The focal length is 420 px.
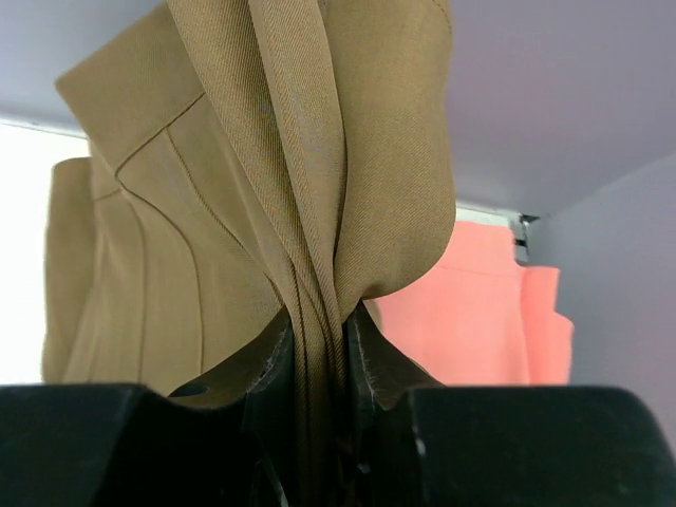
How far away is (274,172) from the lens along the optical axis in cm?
12.1

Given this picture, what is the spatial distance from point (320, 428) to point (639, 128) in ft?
1.072

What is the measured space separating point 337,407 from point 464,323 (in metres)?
0.208

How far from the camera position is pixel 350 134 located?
131mm

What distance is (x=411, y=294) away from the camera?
0.932 feet

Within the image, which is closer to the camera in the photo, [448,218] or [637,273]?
[448,218]

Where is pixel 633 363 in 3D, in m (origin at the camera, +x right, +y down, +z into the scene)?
(0.245, 0.090, 0.344)

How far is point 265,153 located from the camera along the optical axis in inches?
4.76

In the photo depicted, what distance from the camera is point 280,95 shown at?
0.115 m

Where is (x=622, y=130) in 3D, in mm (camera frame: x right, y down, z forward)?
(209, -94, 306)

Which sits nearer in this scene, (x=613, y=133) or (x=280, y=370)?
(x=280, y=370)

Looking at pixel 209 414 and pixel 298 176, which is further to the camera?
pixel 298 176

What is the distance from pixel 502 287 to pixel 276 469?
28.5 centimetres

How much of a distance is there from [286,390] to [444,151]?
9.2 cm

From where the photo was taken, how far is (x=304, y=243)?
0.119 metres

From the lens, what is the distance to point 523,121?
0.986ft

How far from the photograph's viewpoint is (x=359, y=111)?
13.1 cm

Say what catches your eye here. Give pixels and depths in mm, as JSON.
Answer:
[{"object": "pink skirt", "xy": [475, 317], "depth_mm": 306}, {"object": "olive-brown skirt", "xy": [264, 158], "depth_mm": 121}]
